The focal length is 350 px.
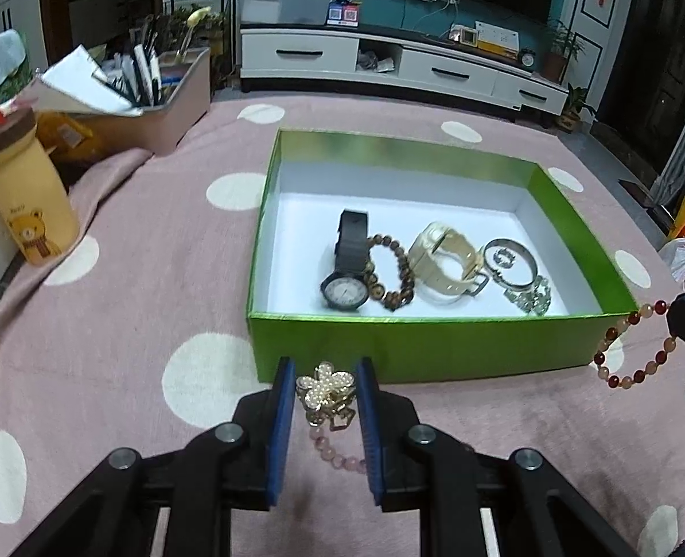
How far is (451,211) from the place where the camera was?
358mm

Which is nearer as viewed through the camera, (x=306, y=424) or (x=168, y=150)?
(x=306, y=424)

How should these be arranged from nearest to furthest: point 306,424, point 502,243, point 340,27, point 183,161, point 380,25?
1. point 306,424
2. point 502,243
3. point 183,161
4. point 340,27
5. point 380,25

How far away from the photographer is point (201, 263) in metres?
0.270

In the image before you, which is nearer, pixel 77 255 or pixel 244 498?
pixel 244 498

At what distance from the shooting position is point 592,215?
42.1 cm

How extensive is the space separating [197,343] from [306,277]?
0.319 feet

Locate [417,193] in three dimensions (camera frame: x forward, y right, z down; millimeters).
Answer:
(350, 77, -87)

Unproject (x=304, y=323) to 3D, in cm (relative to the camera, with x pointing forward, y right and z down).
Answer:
(16.3, -1.7, 2.1)

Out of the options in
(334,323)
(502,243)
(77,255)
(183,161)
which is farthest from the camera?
(183,161)

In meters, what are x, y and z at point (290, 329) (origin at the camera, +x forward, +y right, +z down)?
(0.166, -0.025, 0.024)

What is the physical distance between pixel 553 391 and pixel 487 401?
0.209ft

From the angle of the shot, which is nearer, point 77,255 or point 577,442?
point 577,442

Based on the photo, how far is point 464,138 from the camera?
508 millimetres

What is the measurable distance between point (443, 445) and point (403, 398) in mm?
24

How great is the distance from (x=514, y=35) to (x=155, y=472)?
8.448 ft

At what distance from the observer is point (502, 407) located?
0.217 m

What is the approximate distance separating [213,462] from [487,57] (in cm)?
220.6

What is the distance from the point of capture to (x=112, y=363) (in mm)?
200

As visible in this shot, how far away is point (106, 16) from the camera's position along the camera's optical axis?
198.7 centimetres

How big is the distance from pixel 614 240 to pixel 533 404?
1.093 ft

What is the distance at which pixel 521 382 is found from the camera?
232 millimetres

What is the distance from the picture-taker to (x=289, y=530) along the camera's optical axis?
0.502 feet
